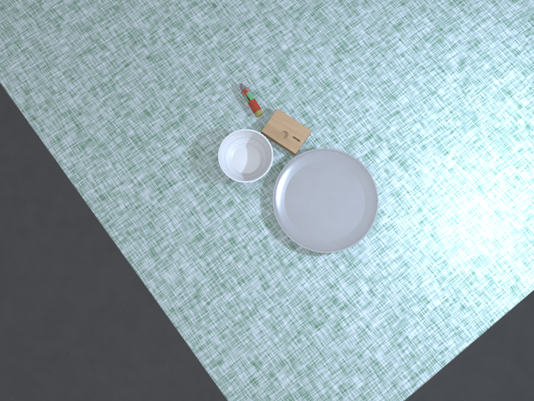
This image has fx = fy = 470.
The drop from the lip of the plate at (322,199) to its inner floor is 1.3 cm.
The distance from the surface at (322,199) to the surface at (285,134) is 15.4 cm.
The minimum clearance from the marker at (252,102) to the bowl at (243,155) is 4.3 cm.
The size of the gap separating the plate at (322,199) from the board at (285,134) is 0.5 cm.
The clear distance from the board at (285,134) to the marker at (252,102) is 2.0 cm.
